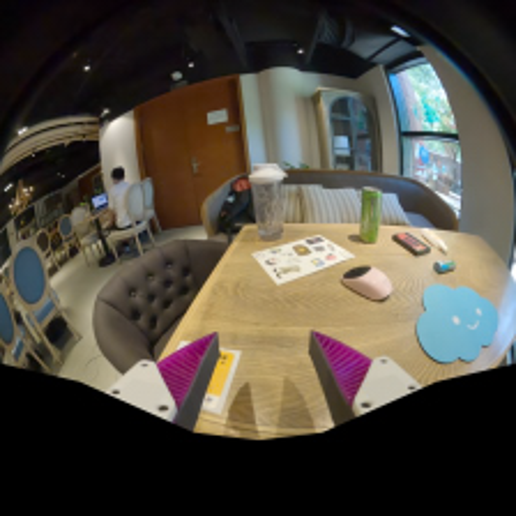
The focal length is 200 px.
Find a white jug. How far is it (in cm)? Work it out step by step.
Position in the image: (268, 201)
Endpoints: (267, 164), (267, 238)
Apparent span = 238 - 164 = 74 px
Physical span ≈ 20.6 cm
Depth = focal length * physical span / apparent span = 200 * 20.6 / 74 = 55.7 cm
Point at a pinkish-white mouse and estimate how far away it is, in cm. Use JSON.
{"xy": [367, 284], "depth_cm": 32.2}
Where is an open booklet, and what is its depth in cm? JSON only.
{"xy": [298, 259], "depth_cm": 47.5}
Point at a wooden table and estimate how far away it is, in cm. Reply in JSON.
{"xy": [289, 319], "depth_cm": 31.2}
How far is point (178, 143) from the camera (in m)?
2.686
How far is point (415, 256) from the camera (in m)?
0.411
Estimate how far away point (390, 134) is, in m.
1.740
